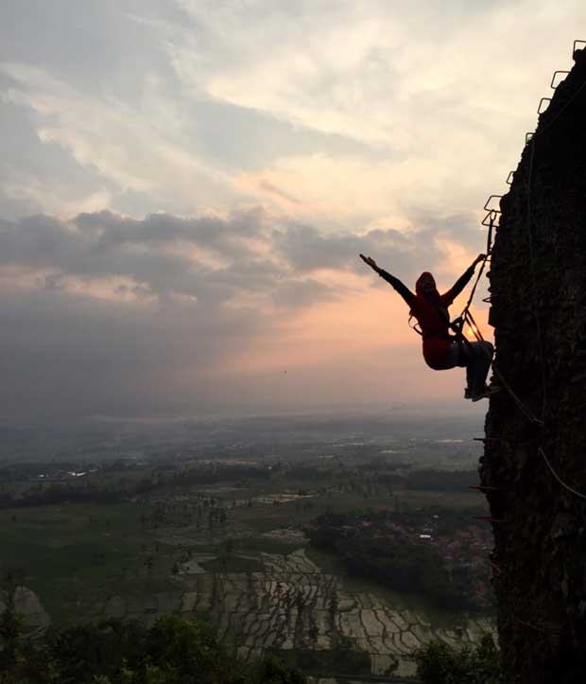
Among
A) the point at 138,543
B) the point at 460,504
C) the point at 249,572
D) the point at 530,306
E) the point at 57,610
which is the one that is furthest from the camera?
the point at 460,504

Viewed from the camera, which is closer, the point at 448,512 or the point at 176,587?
the point at 176,587

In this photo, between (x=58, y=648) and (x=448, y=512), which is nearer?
(x=58, y=648)

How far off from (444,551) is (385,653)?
73.2 ft

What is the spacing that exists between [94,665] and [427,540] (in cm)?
4370

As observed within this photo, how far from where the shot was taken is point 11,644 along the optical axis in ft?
83.5

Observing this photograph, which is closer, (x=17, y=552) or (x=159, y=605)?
(x=159, y=605)

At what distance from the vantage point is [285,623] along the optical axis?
125 ft

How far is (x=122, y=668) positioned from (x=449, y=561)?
3943 cm

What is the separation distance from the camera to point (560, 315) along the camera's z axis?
530 cm

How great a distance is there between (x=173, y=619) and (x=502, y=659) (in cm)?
1973

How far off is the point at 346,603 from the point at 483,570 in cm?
1415

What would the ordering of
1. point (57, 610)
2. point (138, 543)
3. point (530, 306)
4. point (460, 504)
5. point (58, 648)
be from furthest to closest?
point (460, 504), point (138, 543), point (57, 610), point (58, 648), point (530, 306)

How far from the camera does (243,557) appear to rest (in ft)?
185

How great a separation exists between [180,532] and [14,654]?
46.9m

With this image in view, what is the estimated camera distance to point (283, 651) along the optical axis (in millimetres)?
33500

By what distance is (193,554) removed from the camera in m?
57.9

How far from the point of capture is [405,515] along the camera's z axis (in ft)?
232

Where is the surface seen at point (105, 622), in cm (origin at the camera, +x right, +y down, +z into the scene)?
(-1183, 1764, 3183)

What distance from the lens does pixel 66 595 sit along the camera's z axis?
45.4m

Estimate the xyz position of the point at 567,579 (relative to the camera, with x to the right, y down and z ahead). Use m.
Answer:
(2.38, 2.05, 4.37)

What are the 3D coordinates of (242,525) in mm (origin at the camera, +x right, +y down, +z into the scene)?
(-7269, 26359, 72562)

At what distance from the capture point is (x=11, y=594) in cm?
4509
